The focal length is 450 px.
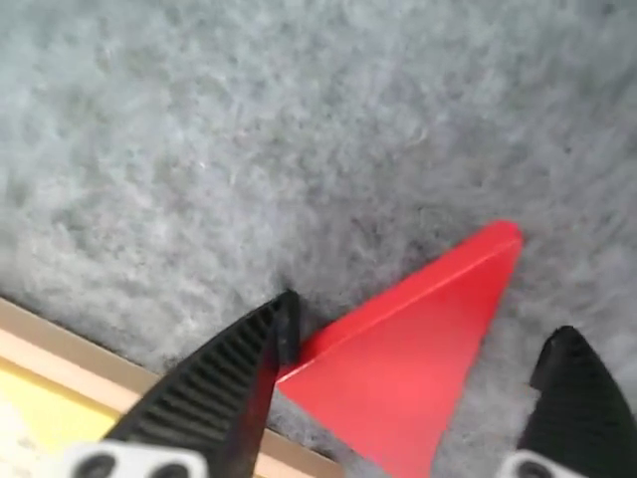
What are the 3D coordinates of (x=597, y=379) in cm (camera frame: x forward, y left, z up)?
(9.7, -5.8, -3.0)

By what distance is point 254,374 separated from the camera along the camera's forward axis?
98 mm

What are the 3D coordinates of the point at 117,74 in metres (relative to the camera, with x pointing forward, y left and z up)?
(0.092, 0.043, 0.034)

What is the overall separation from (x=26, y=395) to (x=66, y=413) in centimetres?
1.2

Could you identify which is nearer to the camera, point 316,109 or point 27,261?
point 316,109

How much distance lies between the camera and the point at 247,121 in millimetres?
96

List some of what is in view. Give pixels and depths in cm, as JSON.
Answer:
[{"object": "red triangle", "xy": [408, 349], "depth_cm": 11.5}]

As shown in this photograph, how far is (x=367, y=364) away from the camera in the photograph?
0.118 metres

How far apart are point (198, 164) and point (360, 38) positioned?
0.044 meters

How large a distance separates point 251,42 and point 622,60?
0.073 meters

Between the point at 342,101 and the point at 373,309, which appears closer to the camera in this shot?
the point at 342,101

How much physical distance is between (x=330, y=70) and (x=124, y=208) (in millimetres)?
58

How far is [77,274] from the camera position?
115mm

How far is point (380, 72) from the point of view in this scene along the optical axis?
0.291 ft

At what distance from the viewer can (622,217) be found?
0.104 m

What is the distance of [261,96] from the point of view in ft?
0.304

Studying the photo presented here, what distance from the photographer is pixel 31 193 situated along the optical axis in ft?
0.346

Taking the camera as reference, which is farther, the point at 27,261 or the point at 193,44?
the point at 27,261
